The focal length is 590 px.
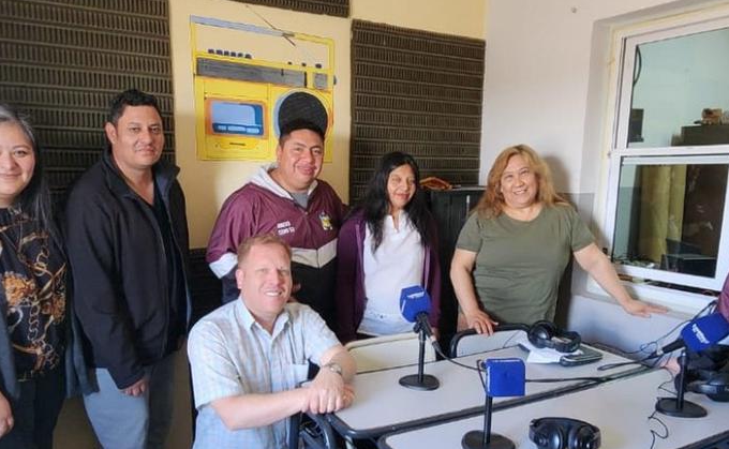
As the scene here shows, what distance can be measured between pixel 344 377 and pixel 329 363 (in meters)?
0.09

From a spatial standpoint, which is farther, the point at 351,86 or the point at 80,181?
the point at 351,86

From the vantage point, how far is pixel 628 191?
9.50 feet

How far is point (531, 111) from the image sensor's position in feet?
10.3

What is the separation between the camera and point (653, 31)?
2766mm

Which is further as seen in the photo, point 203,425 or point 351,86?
point 351,86

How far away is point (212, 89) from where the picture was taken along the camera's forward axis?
2620 mm

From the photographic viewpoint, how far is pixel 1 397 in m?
1.72

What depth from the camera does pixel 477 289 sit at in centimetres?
267

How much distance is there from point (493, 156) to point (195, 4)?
67.5 inches

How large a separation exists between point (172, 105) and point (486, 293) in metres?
1.58

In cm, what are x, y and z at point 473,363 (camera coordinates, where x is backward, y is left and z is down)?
(-213, -39, 51)

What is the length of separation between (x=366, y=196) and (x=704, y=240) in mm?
1444

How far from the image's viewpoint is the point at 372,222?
2.54m

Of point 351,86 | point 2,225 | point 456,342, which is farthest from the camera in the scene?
point 351,86

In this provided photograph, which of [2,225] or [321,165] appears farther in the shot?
[321,165]

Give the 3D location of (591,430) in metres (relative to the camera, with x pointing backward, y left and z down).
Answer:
(-1.40, -0.54, 0.50)

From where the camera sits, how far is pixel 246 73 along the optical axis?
269 cm

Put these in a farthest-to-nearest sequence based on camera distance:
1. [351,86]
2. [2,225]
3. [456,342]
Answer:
[351,86] > [456,342] > [2,225]

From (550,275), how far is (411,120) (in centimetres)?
112

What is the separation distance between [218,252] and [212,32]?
96cm

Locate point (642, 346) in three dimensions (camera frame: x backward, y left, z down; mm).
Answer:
(-2597, -1205, 541)

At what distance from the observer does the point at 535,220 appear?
263cm
